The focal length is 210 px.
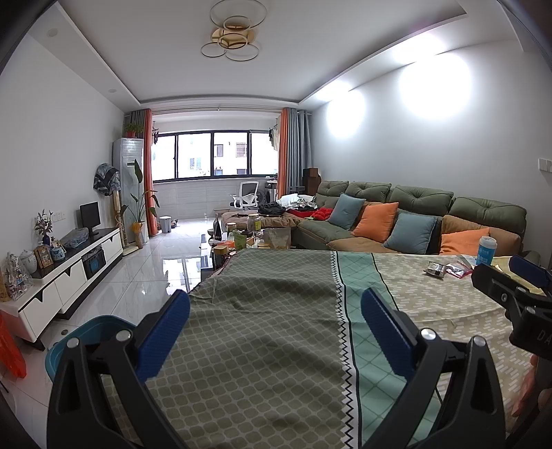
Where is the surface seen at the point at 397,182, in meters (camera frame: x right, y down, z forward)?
(1.279, -0.503, 1.959)

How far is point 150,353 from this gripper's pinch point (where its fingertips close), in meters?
0.086

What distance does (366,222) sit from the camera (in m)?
1.837

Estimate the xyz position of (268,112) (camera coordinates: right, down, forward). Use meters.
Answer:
(-0.142, -2.159, 3.476)

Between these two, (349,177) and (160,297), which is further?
(349,177)

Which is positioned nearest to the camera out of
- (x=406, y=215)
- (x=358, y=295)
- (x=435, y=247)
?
(x=358, y=295)

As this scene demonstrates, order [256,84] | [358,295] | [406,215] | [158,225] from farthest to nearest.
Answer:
[158,225]
[256,84]
[406,215]
[358,295]

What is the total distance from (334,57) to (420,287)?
2.530 meters

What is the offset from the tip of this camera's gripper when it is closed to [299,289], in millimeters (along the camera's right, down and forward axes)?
(33, 51, 169)

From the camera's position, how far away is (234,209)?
4354 mm

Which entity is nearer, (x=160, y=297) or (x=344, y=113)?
(x=160, y=297)

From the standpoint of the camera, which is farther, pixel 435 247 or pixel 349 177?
pixel 349 177

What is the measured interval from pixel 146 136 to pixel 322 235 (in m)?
3.124

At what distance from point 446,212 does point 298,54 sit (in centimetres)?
215.2

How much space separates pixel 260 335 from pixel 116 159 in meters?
3.400

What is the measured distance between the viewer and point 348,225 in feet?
6.863

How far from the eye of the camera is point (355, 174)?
8.654 ft

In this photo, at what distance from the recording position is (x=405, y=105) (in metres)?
1.649

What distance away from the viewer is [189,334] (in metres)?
0.201

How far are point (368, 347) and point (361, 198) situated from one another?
2.215m

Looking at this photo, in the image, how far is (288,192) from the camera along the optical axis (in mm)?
3704

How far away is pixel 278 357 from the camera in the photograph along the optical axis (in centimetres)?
17.6

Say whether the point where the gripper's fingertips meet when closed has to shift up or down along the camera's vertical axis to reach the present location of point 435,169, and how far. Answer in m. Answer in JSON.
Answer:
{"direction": "up", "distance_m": 0.580}

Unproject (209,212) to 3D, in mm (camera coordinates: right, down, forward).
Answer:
(-1466, -382, 4514)

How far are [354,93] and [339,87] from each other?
0.221 metres

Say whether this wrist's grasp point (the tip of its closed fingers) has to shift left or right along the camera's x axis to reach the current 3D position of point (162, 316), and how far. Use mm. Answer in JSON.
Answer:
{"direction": "left", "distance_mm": 48}

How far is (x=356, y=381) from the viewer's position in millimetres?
145
